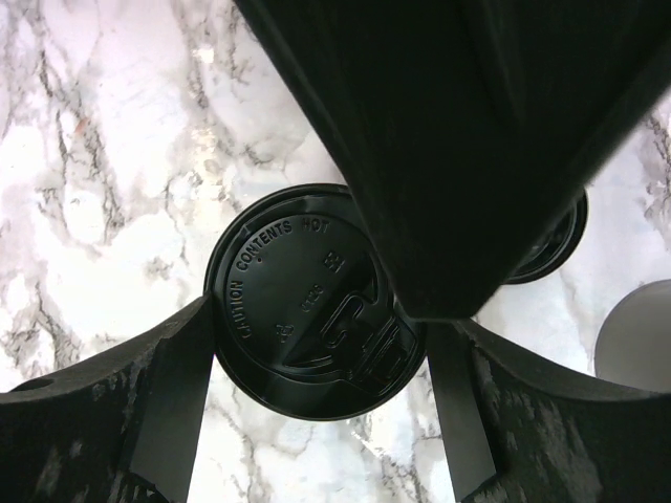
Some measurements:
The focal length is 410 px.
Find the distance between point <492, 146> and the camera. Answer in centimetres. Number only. 4.9
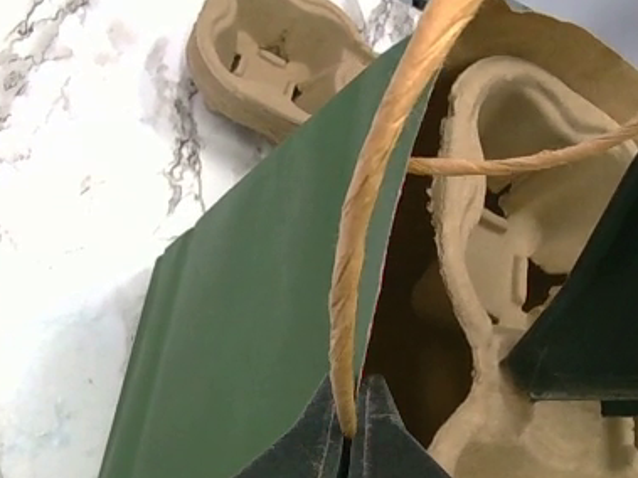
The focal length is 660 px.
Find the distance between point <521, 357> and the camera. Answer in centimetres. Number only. 17.0
